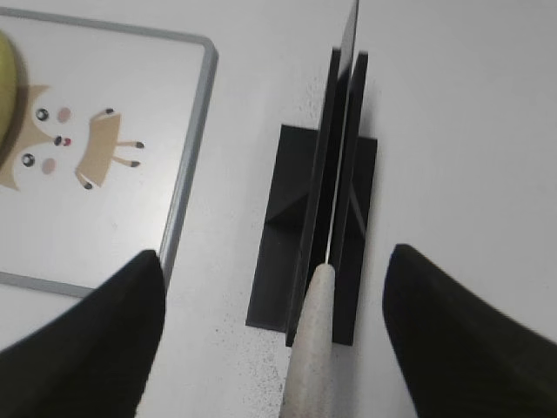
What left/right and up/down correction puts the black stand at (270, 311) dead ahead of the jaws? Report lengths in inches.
left: 0.1; down: 5.3

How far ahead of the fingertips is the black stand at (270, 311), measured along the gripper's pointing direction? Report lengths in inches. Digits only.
5.9

